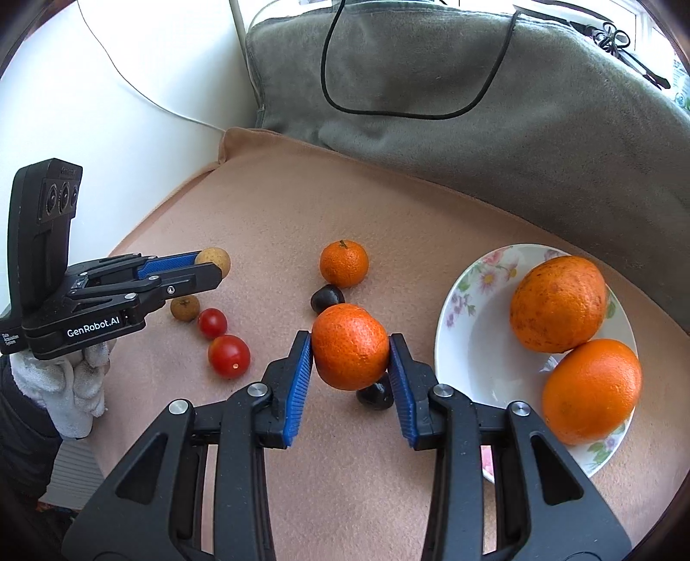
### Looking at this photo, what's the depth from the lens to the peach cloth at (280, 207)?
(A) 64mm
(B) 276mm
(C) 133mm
B

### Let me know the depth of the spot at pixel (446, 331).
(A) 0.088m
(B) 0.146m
B

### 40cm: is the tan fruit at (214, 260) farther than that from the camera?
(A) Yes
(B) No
B

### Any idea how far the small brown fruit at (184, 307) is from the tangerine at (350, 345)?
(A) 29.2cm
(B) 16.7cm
B

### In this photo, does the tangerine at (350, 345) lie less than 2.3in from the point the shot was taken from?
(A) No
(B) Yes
A

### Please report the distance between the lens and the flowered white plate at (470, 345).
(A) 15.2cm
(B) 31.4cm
A

